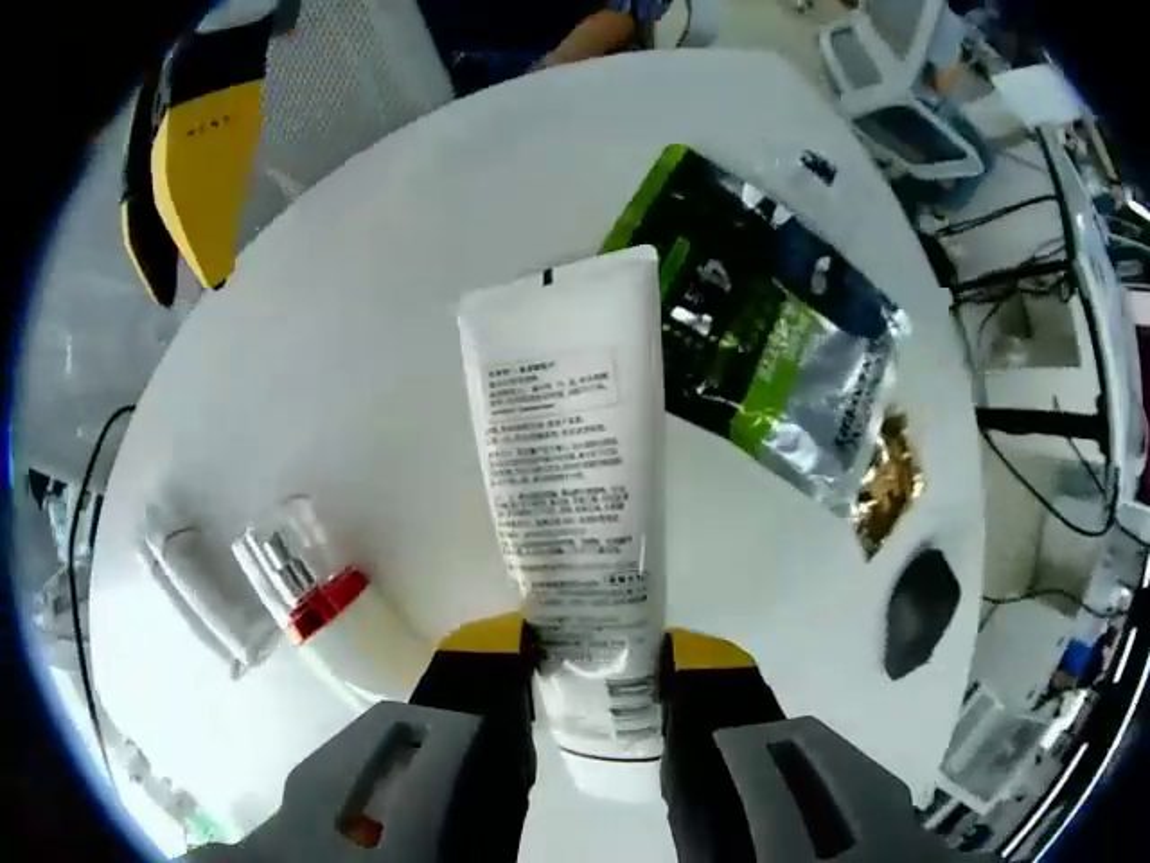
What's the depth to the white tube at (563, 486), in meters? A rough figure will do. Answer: Estimated at 0.09 m.
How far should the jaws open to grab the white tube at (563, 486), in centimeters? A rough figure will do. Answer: It's about 4 cm across.
